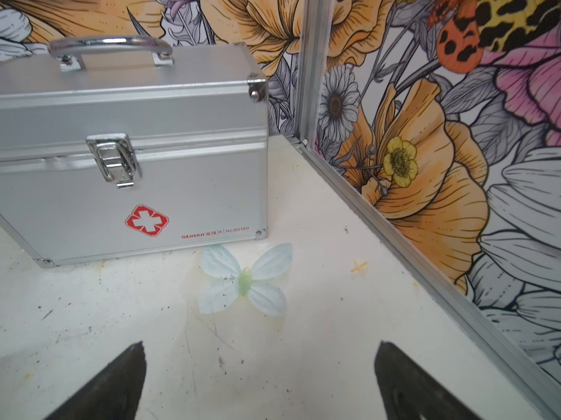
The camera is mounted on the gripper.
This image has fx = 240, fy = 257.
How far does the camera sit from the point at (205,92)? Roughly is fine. Roughly 7 inches.
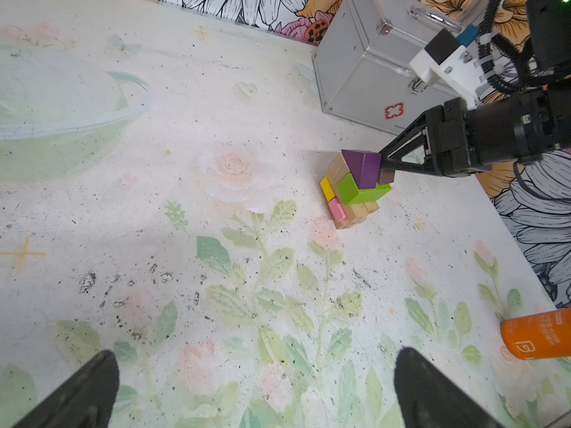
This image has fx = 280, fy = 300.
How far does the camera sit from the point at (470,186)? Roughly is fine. Roughly 25 inches.
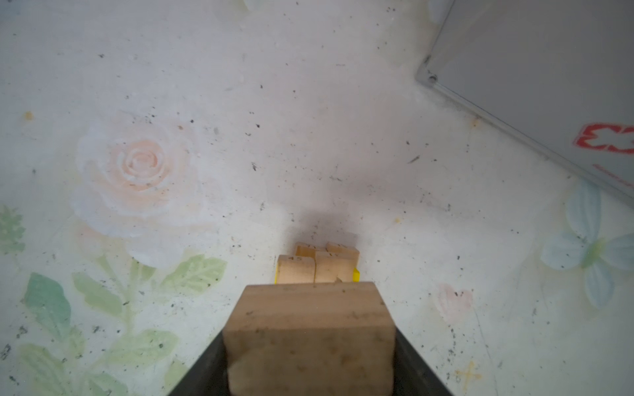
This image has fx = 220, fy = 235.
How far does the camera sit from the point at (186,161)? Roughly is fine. Roughly 7 inches.
